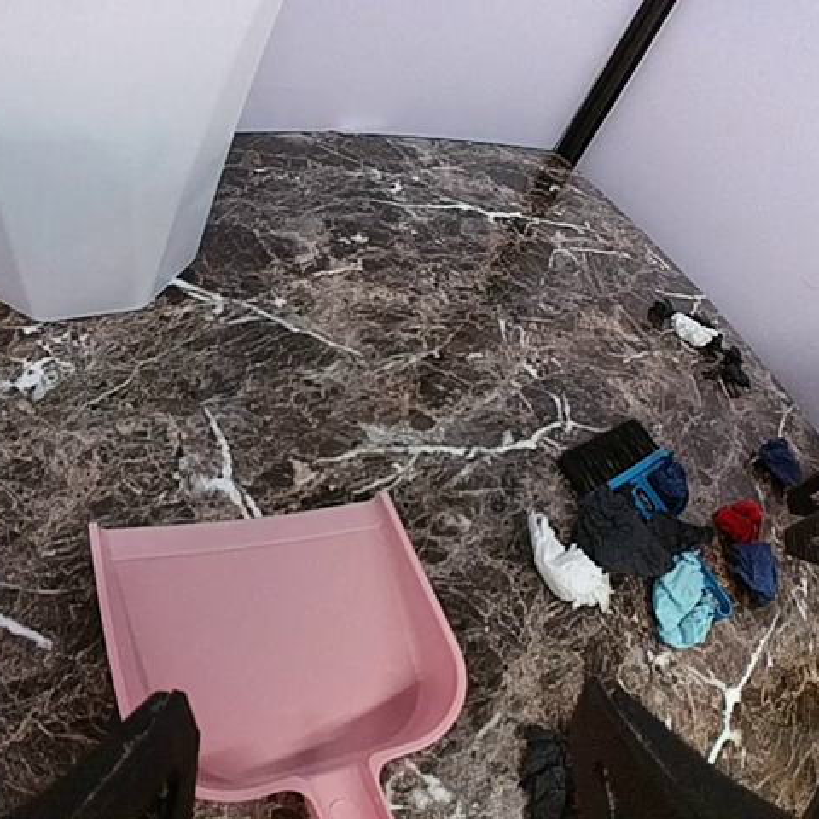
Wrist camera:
If the image were mirrored left-to-right, which side would the white scrap at x=575, y=579 be on relative to the handle at x=340, y=794, left or right? Format: JSON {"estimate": "left"}
If the gripper moved left, as seen from its wrist camera, would that carry it toward the white scrap at x=575, y=579? Format: JSON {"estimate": "no"}
Would the white scrap at x=575, y=579 need a longer hook than the handle at x=340, y=794 to pull it in to the camera? Format: JSON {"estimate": "yes"}
